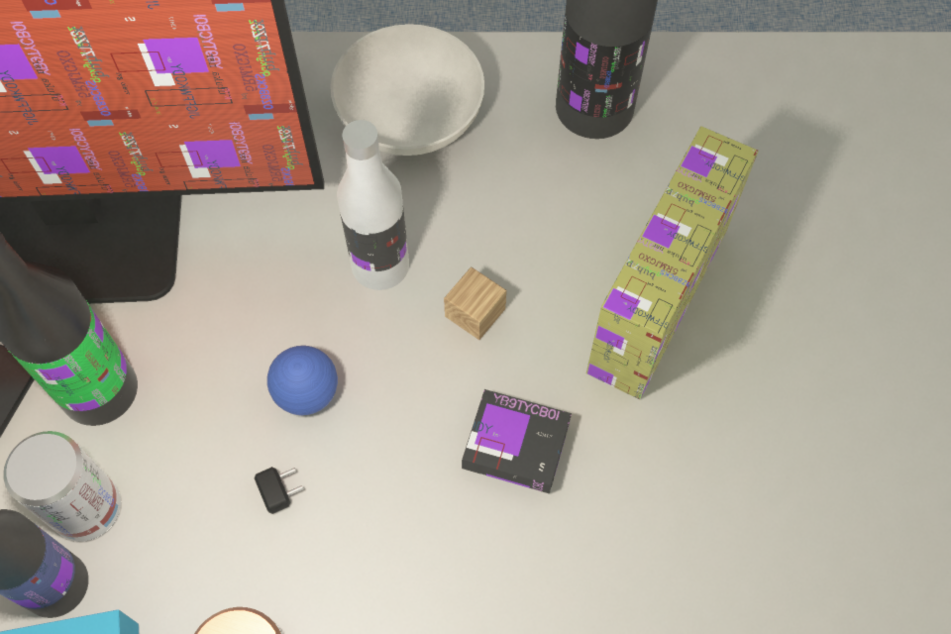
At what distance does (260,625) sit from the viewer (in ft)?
3.186

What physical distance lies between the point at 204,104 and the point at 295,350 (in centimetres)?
23.9

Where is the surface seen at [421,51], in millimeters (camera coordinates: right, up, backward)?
(-60, 297, -1257)

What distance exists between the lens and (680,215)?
1.017 meters

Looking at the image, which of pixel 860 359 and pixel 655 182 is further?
pixel 655 182

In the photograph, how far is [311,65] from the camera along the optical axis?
127.8 cm

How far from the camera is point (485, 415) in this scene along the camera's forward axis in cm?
106.5

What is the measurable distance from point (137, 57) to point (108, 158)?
15.7 centimetres

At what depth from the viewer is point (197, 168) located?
1.077 meters

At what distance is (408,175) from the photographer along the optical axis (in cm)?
121.3

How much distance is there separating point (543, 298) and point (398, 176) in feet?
0.694

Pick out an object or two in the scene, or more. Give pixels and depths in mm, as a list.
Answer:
- bottle (371, 211): 1021 mm
- can (61, 485): 935 mm

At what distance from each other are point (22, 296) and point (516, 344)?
0.466 m

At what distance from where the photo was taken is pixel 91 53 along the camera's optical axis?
92.1 centimetres

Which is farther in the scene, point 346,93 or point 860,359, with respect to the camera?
point 346,93

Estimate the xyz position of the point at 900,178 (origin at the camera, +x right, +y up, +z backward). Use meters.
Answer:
(0.458, 0.149, -1.212)

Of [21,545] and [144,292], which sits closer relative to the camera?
[21,545]

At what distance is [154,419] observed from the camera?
42.95 inches
